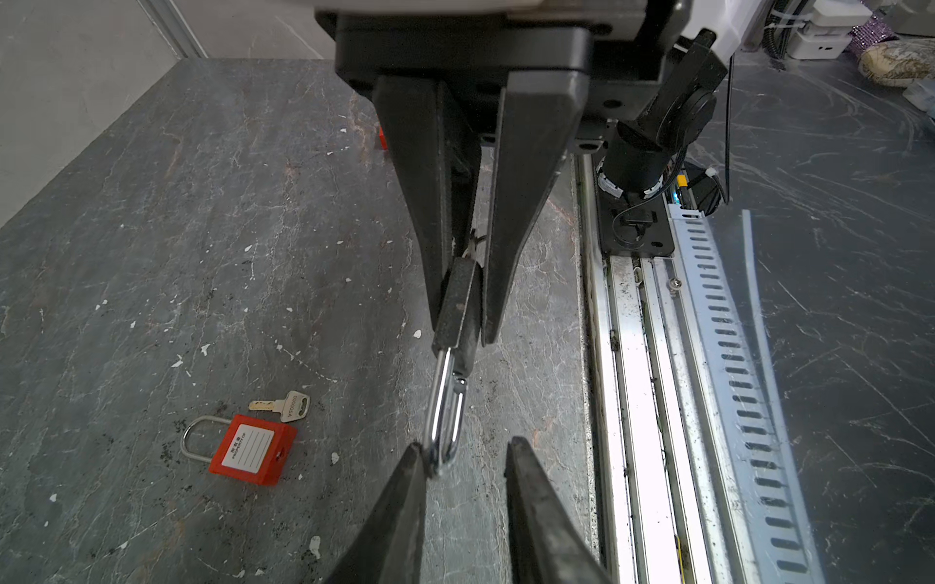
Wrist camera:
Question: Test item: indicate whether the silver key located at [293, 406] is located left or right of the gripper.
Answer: left

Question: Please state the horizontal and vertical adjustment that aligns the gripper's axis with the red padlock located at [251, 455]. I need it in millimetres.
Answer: left 158, down 133

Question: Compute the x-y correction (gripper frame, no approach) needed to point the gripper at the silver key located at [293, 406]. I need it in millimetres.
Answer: left 144, down 130

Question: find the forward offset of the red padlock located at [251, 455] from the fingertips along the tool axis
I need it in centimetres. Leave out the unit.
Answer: 10.3

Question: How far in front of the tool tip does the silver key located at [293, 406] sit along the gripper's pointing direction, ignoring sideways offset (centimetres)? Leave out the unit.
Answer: 14.3

